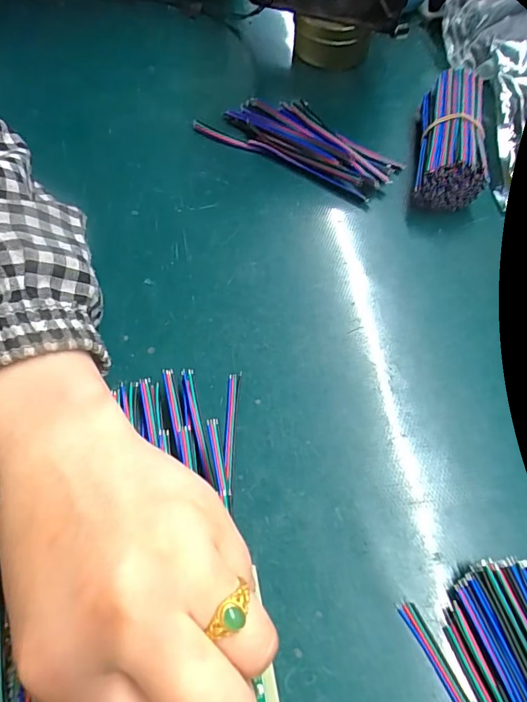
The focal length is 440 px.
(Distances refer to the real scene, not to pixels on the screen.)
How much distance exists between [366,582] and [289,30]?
1.350 feet

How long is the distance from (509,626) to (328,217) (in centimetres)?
23.4

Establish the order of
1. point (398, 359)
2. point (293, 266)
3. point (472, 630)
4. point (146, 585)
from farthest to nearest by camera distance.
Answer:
1. point (293, 266)
2. point (398, 359)
3. point (472, 630)
4. point (146, 585)

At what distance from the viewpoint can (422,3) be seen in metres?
0.380

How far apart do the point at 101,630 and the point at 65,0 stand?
1.728 feet

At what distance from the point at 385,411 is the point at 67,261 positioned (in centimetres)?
17.3

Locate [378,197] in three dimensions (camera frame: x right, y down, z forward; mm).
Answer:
(78, -104, 301)

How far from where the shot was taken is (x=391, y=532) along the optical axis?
20.7cm

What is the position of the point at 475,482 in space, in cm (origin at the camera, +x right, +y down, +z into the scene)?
(10.4, 6.4, 21.6)

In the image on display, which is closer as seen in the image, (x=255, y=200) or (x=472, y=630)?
(x=472, y=630)

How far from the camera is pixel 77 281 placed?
210 mm

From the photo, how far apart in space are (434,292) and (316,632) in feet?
0.628

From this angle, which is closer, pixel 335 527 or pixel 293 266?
pixel 335 527

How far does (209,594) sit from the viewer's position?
133mm

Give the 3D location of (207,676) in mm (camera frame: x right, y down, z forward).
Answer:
(-15, 90, 122)

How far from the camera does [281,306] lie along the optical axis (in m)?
0.260

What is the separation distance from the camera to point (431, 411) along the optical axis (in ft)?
0.761

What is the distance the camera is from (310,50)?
35.3cm

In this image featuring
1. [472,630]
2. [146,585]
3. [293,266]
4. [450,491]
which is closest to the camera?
[146,585]

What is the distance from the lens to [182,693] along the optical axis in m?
0.119

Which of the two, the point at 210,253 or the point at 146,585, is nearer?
the point at 146,585

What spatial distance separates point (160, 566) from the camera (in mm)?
129

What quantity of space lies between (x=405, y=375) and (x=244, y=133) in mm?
211
